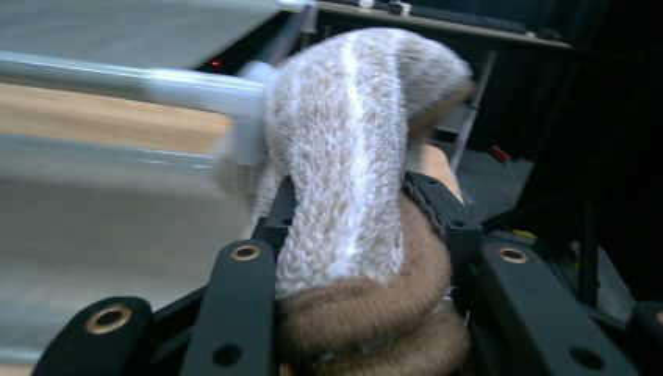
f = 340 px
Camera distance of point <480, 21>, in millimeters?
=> ~1201mm
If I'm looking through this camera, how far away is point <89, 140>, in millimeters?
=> ~448mm
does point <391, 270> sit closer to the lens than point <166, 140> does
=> yes
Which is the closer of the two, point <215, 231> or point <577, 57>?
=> point <215, 231>
